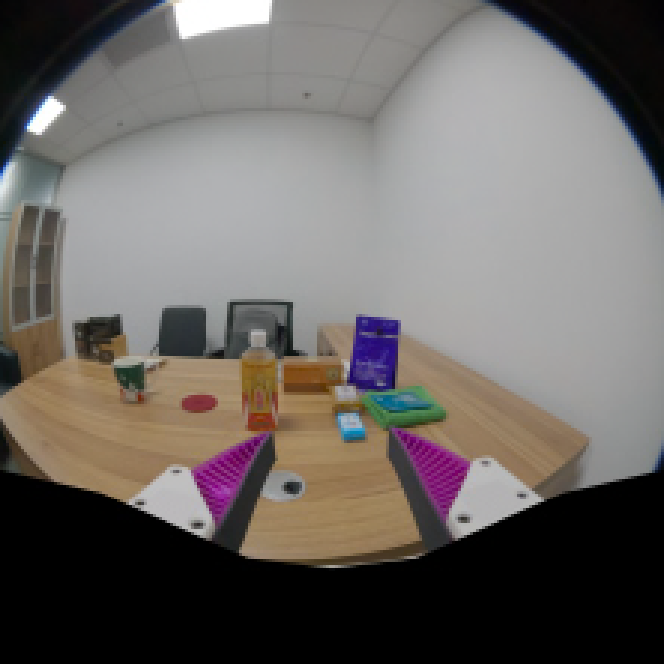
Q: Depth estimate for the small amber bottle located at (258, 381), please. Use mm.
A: The depth is 440 millimetres.
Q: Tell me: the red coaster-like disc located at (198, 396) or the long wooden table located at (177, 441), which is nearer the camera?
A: the long wooden table
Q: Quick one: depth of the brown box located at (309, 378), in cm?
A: That's 64.5 centimetres.
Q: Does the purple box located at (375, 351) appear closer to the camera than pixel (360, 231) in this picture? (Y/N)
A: Y
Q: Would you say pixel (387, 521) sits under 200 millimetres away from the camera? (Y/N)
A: N
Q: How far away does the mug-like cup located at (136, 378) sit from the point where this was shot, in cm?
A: 46.3 centimetres.
